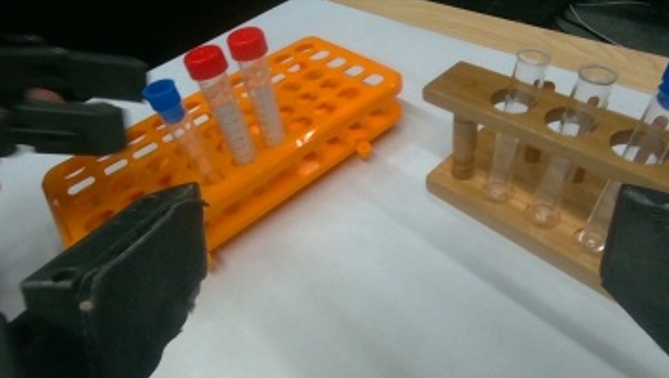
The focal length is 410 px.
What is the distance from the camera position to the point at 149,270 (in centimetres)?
6.5

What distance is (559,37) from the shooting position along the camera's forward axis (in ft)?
1.40

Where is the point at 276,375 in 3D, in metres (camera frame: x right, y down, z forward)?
(-0.030, 0.096, 0.219)

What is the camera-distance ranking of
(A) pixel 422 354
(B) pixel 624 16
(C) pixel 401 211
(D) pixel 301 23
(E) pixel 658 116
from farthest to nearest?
(B) pixel 624 16 → (D) pixel 301 23 → (C) pixel 401 211 → (A) pixel 422 354 → (E) pixel 658 116

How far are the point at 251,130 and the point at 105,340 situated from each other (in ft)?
0.82

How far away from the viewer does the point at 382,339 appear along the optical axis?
220mm

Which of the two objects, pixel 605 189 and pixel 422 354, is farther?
pixel 422 354

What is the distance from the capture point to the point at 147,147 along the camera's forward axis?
0.35 m

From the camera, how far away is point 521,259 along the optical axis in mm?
235

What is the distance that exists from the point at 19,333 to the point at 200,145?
197mm

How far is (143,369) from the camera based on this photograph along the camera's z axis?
0.07m

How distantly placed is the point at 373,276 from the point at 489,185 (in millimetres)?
89

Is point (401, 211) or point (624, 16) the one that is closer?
point (401, 211)

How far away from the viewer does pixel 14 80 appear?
0.22 m

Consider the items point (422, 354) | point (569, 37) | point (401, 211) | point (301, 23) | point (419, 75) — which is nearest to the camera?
point (422, 354)

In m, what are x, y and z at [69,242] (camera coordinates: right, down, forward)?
(-0.152, 0.030, 0.247)

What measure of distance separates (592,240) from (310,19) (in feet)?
1.39

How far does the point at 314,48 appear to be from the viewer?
0.36 meters

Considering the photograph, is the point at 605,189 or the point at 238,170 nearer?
the point at 605,189

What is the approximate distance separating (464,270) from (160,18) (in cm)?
103.4

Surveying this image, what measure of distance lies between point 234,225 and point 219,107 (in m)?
0.08

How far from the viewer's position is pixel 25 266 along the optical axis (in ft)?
1.01

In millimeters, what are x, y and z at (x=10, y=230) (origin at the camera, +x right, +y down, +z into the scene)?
(-253, 32, 339)
